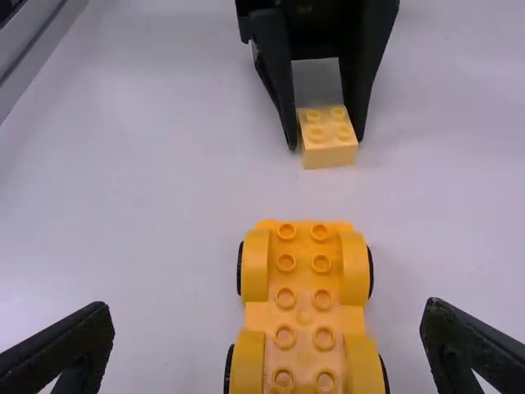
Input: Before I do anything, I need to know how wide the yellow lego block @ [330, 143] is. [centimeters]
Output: around 3.1 cm
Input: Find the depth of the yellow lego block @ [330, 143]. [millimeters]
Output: around 191 mm
